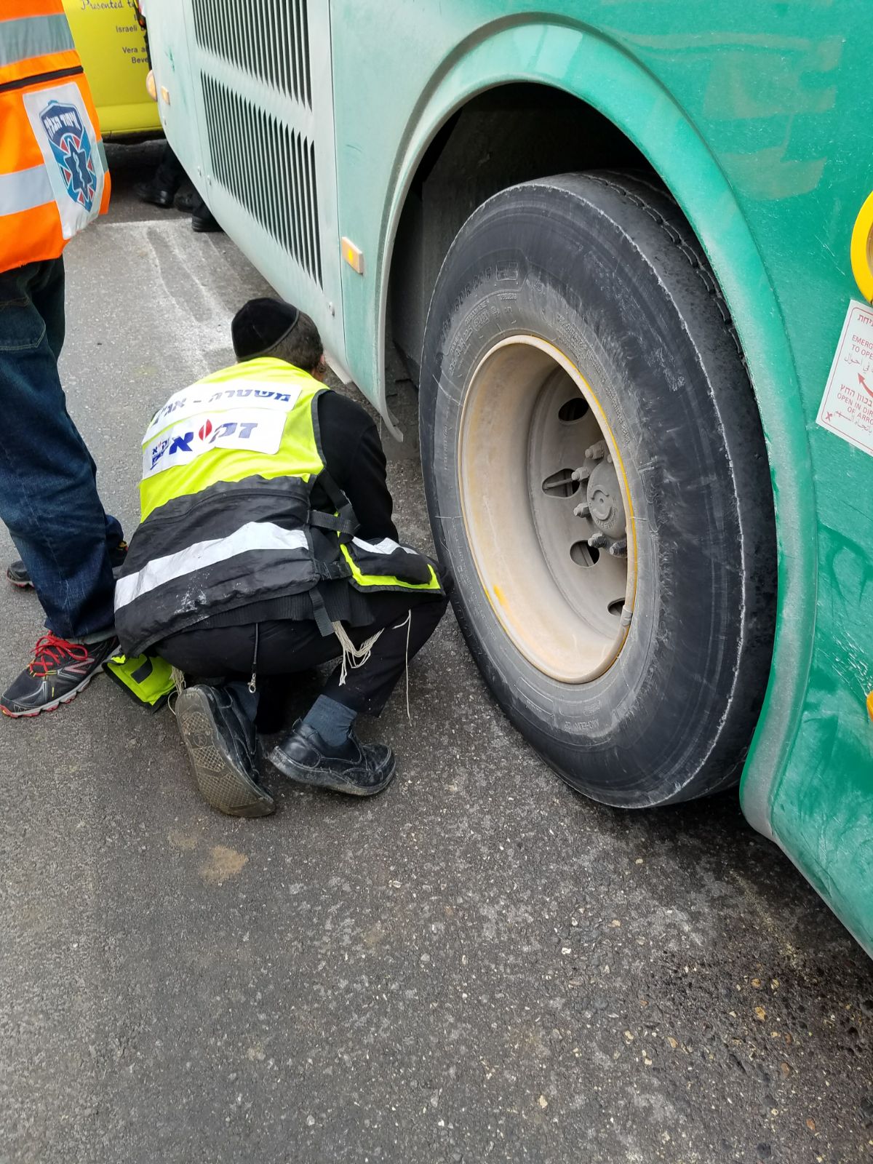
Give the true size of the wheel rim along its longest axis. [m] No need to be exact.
My estimate is 0.6m.

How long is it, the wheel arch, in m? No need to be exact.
1.1m, roughly.

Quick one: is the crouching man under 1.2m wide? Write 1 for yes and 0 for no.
1

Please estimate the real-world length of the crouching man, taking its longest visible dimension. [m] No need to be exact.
0.9m end to end.

